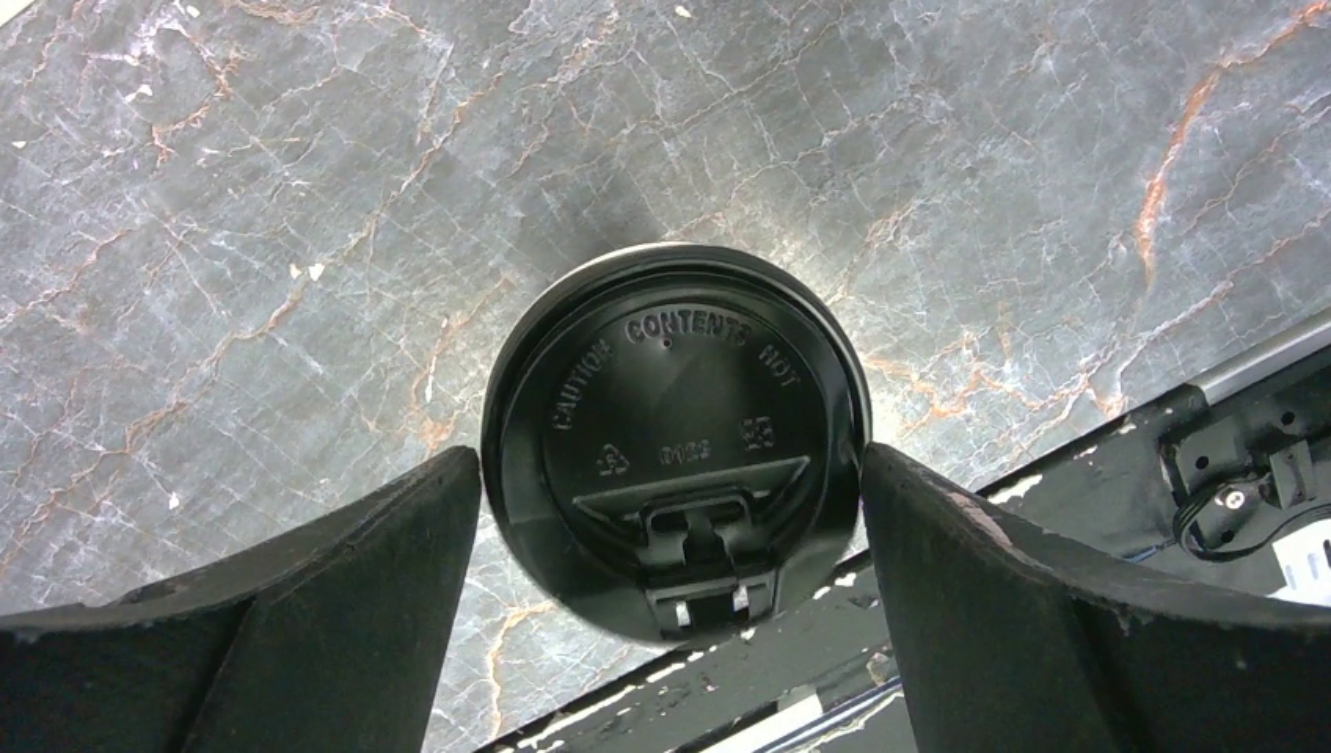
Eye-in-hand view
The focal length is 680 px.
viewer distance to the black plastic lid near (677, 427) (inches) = 5.6
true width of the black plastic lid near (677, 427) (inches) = 3.3
